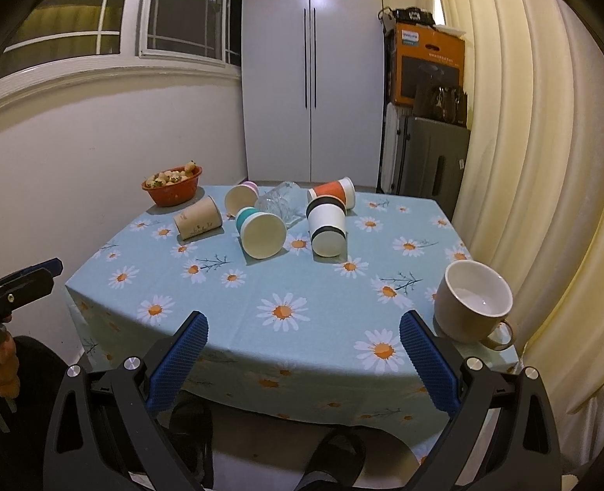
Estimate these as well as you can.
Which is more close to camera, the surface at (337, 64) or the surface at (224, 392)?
the surface at (224, 392)
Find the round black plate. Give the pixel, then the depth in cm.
round black plate not found
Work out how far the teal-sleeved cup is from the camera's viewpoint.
37.1 cm
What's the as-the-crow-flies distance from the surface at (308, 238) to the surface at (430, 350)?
37.0 cm
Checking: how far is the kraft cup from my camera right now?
43.1 cm
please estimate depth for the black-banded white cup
36.0 cm
